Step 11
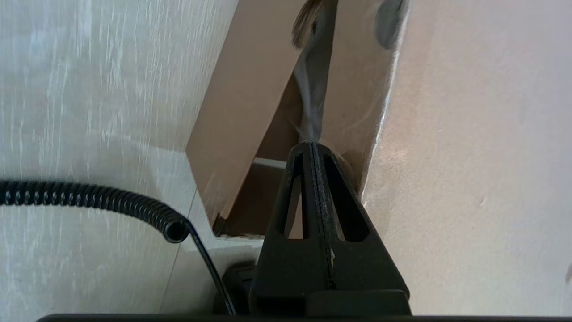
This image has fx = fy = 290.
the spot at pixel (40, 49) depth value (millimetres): 237
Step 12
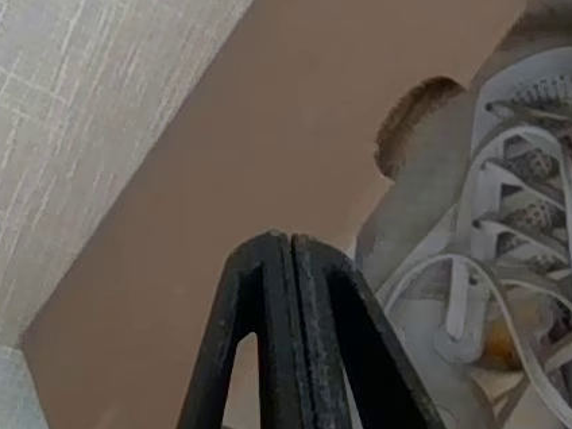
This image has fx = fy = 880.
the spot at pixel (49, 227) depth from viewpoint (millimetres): 364
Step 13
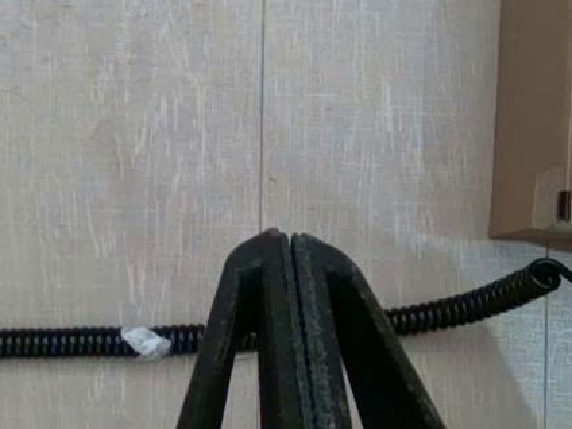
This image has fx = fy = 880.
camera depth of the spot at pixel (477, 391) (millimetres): 637
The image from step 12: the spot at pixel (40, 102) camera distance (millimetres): 345
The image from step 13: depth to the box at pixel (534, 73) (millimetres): 606
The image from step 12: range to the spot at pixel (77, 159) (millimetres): 358
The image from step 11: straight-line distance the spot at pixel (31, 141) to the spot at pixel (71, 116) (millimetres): 39
